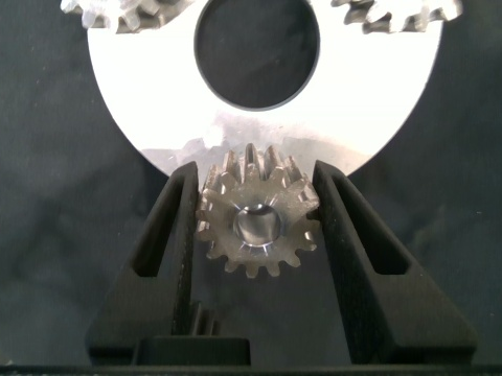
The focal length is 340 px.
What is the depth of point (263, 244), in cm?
11.0
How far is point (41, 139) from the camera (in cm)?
16.7
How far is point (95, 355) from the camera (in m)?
0.064
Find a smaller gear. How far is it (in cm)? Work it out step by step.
Pixel: (257, 226)
Opposite edges: (258, 153), (258, 268)
Apparent size = 268 − 153 = 115 px
Physical size ≈ 3.9 cm
Distance from the camera = focal length × physical size / apparent size = 340 × 3.9 / 115 = 11.5 cm
